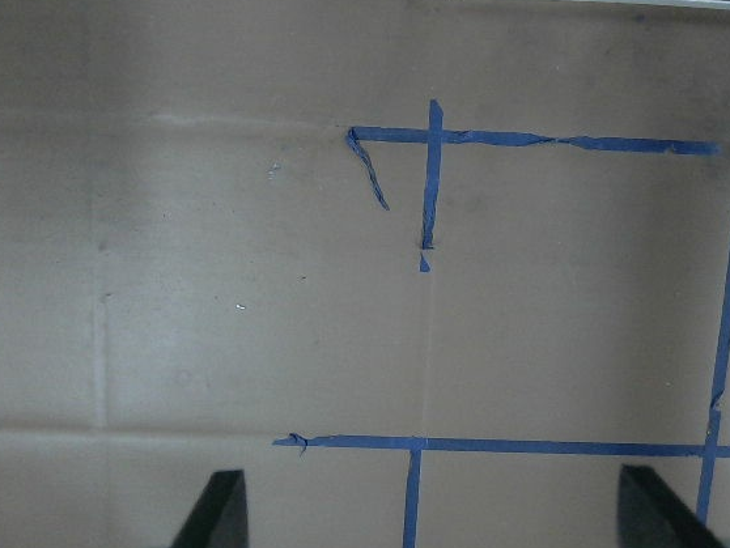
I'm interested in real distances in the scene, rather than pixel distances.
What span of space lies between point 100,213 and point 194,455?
0.660 ft

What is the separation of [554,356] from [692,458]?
0.481 ft

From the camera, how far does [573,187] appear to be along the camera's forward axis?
0.46 meters

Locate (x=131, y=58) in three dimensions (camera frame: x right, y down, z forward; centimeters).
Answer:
(-16.8, -15.5, 44.0)

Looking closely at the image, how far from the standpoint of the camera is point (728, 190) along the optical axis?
45.5cm

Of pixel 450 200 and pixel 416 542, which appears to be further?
pixel 416 542

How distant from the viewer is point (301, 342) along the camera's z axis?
0.47m

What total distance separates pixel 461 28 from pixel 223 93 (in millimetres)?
179

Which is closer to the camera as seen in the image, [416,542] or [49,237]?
[49,237]

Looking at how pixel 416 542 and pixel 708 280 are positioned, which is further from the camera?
pixel 416 542

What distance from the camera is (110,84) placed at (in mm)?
443

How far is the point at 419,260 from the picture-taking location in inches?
18.27

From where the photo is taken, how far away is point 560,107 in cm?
44.6

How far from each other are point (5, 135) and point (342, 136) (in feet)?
0.80

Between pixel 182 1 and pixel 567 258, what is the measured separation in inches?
13.38

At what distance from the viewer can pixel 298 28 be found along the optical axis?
43.7 cm

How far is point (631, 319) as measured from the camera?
0.47 meters

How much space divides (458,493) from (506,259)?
0.19m

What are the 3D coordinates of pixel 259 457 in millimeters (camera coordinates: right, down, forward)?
(-84, 146, 490)

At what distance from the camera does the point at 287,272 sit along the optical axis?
0.47 meters

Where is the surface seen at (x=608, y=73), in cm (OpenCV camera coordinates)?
(18.0, -14.8, 44.1)
